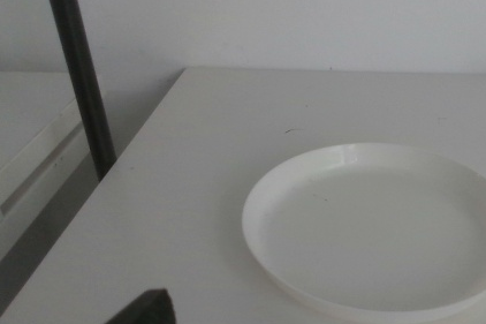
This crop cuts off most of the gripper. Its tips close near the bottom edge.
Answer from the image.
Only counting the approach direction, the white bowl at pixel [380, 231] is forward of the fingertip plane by 24.5 cm.
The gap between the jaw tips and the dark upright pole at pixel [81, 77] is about 38.6 cm.
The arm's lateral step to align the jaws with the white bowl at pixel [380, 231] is 3.9 cm right.
